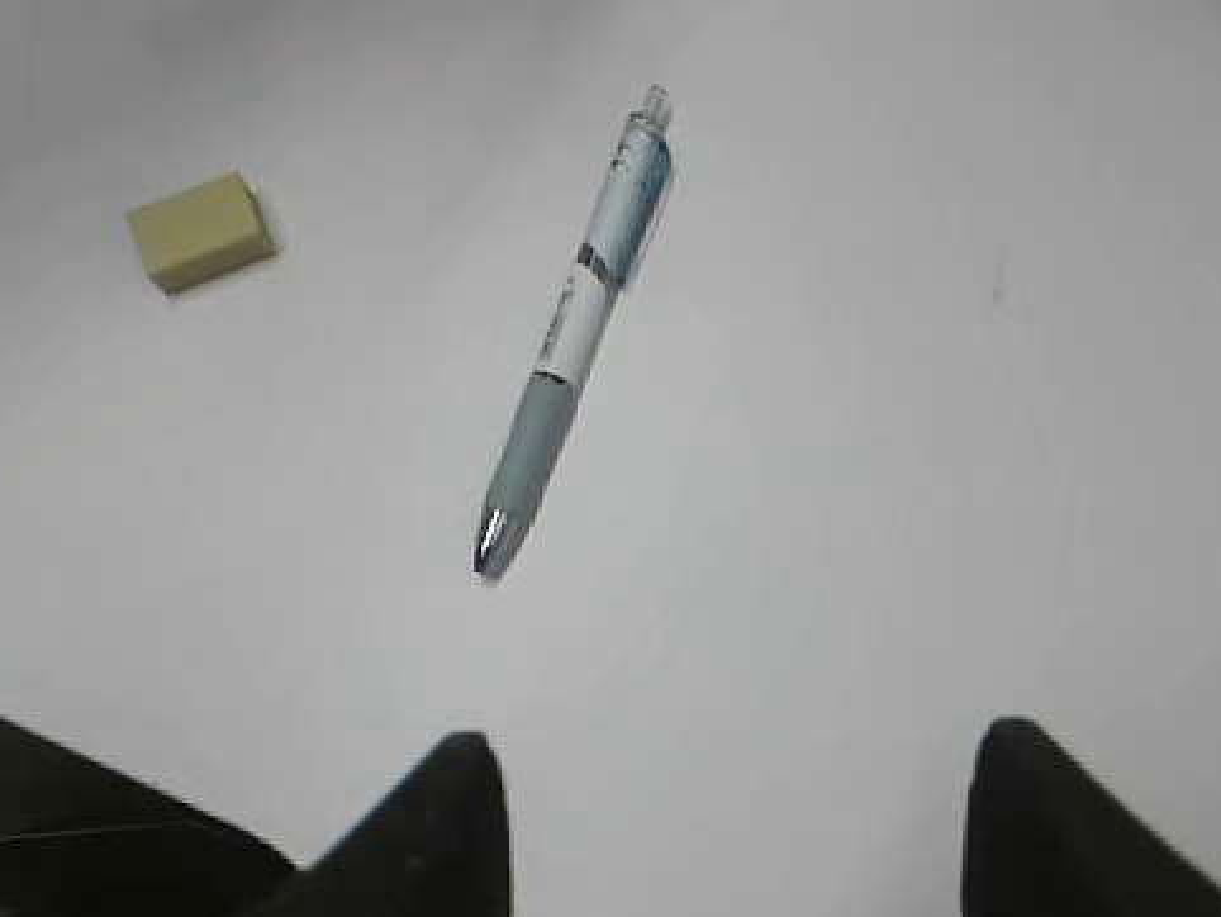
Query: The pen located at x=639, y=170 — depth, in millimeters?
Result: 340
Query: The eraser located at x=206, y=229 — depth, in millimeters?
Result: 330
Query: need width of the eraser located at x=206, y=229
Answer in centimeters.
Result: 3.3
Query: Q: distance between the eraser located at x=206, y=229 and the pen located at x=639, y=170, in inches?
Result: 4.5
